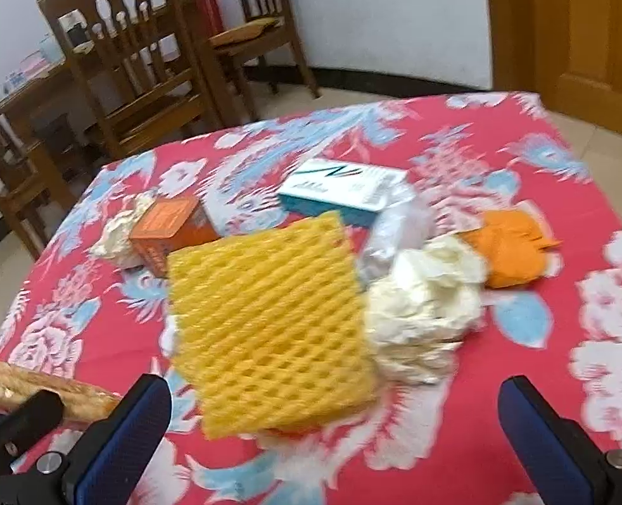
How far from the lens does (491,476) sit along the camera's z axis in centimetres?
13.7

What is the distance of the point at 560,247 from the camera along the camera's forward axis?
0.214 metres

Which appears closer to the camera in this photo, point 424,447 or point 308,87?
point 424,447

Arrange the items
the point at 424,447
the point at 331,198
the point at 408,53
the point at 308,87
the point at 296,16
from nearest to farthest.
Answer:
the point at 424,447 < the point at 331,198 < the point at 408,53 < the point at 296,16 < the point at 308,87

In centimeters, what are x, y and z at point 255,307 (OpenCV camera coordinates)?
(-2.2, 2.2, 15.4)

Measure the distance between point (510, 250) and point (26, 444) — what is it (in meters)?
0.260

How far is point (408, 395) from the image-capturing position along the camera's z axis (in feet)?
0.581

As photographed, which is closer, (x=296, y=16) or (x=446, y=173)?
(x=446, y=173)

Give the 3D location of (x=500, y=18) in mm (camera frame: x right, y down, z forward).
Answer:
(637, -821, 1052)

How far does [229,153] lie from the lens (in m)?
0.419

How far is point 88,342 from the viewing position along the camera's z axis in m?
0.263

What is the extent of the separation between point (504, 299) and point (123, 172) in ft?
1.557

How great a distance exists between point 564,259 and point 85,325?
0.357 m

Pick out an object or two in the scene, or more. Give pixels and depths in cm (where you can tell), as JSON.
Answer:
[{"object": "yellow foam net", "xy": [270, 328]}, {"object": "orange wrapper", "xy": [515, 249], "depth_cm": 19.5}, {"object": "packet", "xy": [8, 381]}]

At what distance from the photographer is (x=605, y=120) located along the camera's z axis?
1.135 metres

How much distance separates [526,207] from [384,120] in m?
0.194

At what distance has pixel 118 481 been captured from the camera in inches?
2.84

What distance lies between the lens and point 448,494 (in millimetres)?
138
